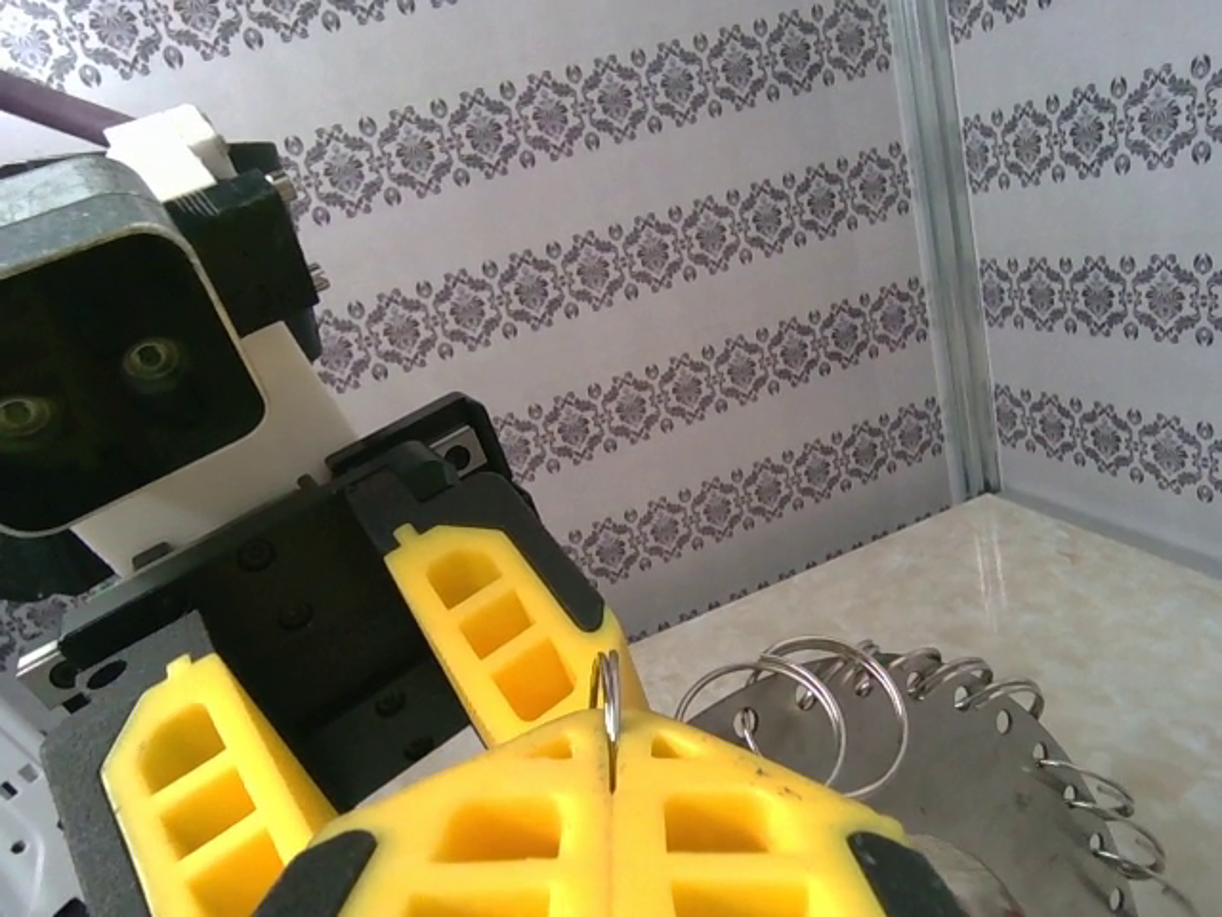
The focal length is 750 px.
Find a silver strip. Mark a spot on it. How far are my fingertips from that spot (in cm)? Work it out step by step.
Where the fingertips would meet: pixel (616, 750), depth ≈ 9.3 cm
Silver strip: pixel (969, 449), depth ≈ 83.5 cm
Forward = object depth - fingertip depth = 83.5 - 9.3 = 74.2 cm
Right of the fingertips ≈ 39.9 cm
Down from the fingertips ≈ -5.4 cm
Distance = √(forward² + right² + down²) = √(74.2² + 39.9² + (-5.4)²) = 84.4 cm
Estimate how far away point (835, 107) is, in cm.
71.1
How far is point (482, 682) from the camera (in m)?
0.11
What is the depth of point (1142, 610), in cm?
56.6
